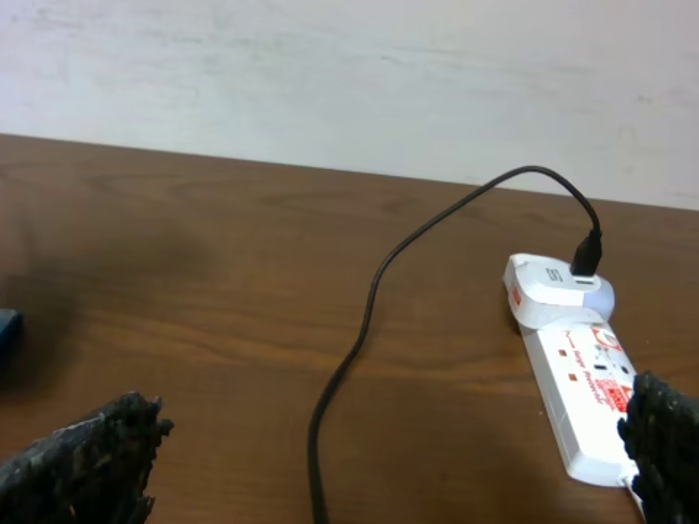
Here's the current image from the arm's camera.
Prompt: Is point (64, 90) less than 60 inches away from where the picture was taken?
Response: yep

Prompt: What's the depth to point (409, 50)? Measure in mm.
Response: From the viewpoint of this photo, point (409, 50) is 512 millimetres away.

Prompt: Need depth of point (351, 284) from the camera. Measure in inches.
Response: The z-distance from the camera to point (351, 284) is 15.9 inches.

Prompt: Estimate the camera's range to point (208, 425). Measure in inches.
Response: From where the picture was taken, point (208, 425) is about 11.0 inches away.

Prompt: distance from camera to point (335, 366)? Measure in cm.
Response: The range from the camera to point (335, 366) is 32.4 centimetres.

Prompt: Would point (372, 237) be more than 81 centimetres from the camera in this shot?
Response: nope

